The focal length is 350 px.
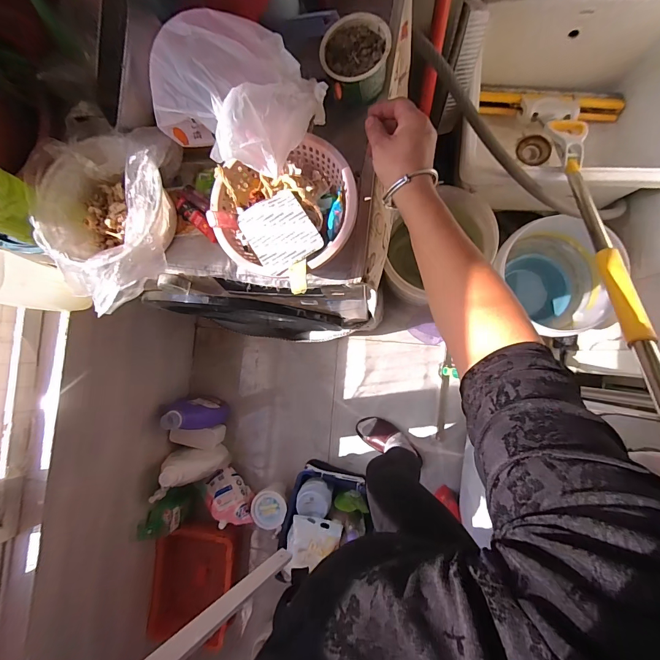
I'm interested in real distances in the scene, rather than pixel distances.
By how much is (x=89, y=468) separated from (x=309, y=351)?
748mm

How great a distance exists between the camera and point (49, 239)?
1.402 feet

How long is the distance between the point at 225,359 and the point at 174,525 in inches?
24.26

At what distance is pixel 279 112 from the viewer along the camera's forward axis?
14.50 inches

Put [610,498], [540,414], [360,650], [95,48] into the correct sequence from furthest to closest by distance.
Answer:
[95,48]
[540,414]
[360,650]
[610,498]

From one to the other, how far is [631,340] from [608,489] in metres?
0.43

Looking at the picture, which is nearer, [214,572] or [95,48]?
[95,48]

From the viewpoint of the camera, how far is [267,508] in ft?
3.86

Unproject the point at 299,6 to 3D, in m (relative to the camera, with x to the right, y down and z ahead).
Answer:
(-0.041, -0.427, 0.460)

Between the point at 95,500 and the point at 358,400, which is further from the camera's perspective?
the point at 358,400

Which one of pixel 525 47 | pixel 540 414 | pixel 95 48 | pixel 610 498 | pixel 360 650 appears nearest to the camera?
pixel 610 498

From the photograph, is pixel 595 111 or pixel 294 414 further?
pixel 294 414

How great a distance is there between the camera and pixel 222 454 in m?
1.24

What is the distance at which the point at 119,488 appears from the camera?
1.03m

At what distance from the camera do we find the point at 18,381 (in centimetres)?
77.6

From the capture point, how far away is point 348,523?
1089mm

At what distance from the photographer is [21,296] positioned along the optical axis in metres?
0.65

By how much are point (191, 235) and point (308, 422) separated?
967 mm

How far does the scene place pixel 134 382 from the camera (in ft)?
3.60

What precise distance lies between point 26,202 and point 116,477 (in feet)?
2.87

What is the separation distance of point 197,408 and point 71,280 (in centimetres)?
77.0

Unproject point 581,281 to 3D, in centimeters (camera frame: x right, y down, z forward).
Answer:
(72.9, -14.0, 101.1)

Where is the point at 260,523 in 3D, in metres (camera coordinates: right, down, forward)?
(-0.233, 0.647, 1.165)
